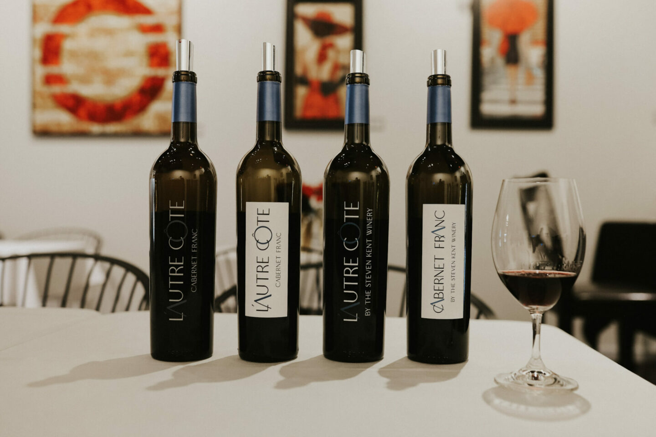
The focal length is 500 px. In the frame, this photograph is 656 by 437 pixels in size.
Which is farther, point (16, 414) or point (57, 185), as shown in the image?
point (57, 185)

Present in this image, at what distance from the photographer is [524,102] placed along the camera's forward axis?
281 cm

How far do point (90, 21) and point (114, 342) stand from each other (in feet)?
9.23

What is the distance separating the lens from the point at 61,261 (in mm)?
2492

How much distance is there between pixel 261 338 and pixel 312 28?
254 cm

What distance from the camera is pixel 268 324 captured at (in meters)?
0.57

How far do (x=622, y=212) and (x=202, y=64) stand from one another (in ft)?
8.34

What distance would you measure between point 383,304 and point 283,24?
257 centimetres

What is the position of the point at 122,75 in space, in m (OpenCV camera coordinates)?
(-1.19, -0.83, 2.90)

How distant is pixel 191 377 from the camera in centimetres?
53

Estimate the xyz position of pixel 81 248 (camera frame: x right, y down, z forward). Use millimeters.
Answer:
(-1132, 139, 2299)

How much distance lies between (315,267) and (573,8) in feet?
8.08

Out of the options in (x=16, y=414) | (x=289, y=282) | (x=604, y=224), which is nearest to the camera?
(x=16, y=414)

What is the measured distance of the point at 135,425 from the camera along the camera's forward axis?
412 mm

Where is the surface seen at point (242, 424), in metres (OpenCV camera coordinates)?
(-0.07, 0.17, 0.42)

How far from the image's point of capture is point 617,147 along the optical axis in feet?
9.34

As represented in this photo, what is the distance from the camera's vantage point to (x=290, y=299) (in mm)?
573

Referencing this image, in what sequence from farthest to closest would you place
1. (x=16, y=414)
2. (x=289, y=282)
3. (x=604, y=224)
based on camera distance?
(x=604, y=224) > (x=289, y=282) > (x=16, y=414)

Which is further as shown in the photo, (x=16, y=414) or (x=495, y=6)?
(x=495, y=6)

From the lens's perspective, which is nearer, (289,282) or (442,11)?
(289,282)

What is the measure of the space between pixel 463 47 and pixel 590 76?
73 cm

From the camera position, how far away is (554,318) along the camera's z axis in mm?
2883

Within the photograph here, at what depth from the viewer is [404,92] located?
283 cm
